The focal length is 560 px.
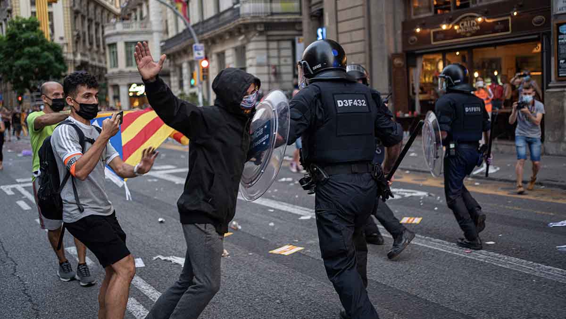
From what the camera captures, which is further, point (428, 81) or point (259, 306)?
point (428, 81)

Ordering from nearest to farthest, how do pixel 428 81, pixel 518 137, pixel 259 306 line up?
pixel 259 306 → pixel 518 137 → pixel 428 81

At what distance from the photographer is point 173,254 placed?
6469 millimetres

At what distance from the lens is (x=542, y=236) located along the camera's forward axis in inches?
259

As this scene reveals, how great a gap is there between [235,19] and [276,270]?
1076 inches

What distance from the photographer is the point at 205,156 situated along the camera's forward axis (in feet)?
11.2

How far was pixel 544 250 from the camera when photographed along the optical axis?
599 centimetres

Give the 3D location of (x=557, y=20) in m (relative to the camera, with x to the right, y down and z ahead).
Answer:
(6.55, -3.31, 13.38)

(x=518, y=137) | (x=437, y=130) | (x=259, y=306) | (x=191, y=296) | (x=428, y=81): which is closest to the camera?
(x=191, y=296)

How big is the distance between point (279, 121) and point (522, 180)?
27.7ft

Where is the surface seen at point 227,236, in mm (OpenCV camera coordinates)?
(-719, 997, 7270)

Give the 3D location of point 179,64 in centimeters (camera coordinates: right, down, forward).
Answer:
(-809, -748, 4400)

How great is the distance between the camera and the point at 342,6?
20469 mm

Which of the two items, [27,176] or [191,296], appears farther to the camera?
[27,176]

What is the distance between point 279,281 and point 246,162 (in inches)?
72.5

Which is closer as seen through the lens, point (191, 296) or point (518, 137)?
point (191, 296)

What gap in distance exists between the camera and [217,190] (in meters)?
3.40

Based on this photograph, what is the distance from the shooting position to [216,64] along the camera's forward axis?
36000 millimetres

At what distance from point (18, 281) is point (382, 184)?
12.8 feet

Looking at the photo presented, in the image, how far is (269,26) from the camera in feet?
102

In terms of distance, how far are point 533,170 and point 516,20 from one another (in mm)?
6820

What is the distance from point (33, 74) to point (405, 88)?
4638cm

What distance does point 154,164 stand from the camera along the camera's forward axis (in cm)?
1650
